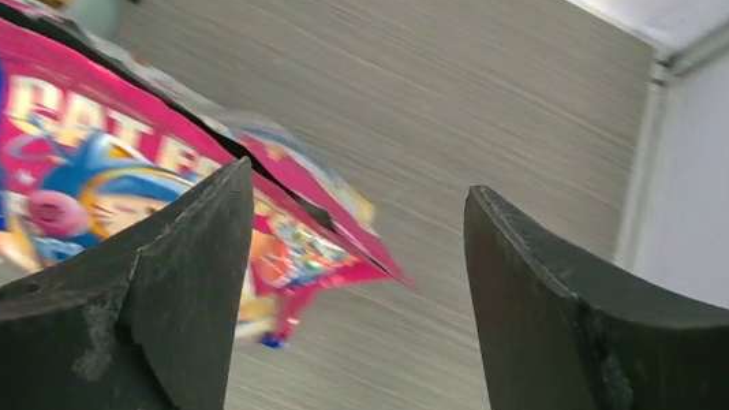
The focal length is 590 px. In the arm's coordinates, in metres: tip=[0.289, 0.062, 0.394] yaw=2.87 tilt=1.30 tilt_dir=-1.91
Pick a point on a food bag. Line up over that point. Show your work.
Food bag: at (52, 138)
Spot straight below the gripper: (276, 282)
Offset right in the picture ≈ -0.107 m
Offset up in the picture ≈ 0.055 m
Picture right, in the arm's axes = (cos(yaw), sin(yaw)) = (cos(2.87), sin(2.87)) = (-0.963, 0.268)
Picture up, in the arm's axes = (-sin(yaw), cos(yaw)) = (-0.268, -0.963)
Move = offset right × picture right + offset up × picture up = -0.107 × (-0.963, 0.268) + 0.055 × (-0.268, -0.963) = (0.088, -0.082) m
Target = tip + move = (0.289, 0.062) + (0.088, -0.082) = (0.377, -0.020) m
Distance to move = √(0.088² + (-0.082)²) = 0.120 m
Lined up already (within 0.02 m)? 0.120 ≥ 0.02, so no
